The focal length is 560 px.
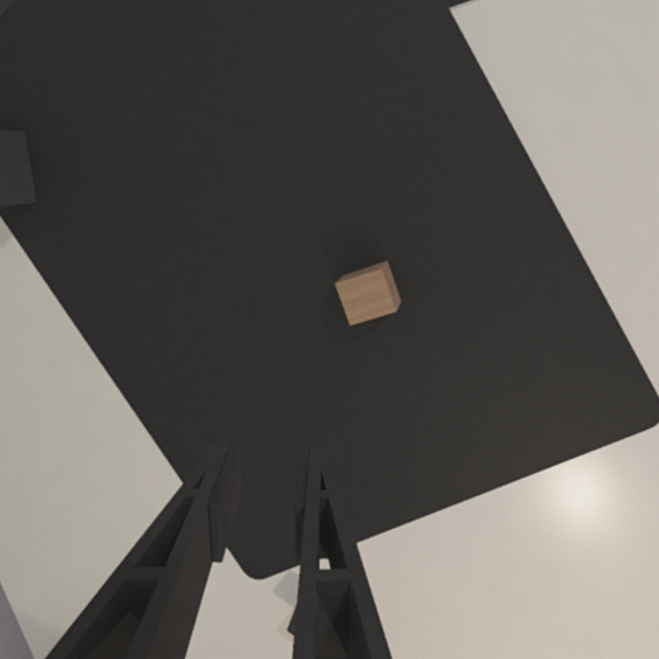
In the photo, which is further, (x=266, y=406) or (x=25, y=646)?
(x=25, y=646)

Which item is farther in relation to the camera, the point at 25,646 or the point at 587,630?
the point at 25,646

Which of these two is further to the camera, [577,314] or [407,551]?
[407,551]

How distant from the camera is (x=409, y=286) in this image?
1.262 ft

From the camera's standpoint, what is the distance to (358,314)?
1.208 ft

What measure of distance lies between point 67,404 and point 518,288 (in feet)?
1.250

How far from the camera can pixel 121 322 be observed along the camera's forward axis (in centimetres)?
44.5

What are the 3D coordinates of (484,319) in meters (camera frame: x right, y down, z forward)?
(0.105, -0.007, 0.380)

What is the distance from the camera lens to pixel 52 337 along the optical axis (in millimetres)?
466

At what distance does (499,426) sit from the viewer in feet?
1.308

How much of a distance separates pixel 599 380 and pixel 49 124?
432 mm

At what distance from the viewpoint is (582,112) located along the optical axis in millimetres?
333

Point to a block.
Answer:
(369, 293)

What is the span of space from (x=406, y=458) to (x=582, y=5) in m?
0.313

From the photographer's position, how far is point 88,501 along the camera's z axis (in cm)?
50.8

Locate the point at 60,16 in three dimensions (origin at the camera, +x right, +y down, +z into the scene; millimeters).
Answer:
(-187, -218, 386)

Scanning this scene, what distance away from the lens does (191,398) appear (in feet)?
1.478

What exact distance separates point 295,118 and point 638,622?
1.453 feet
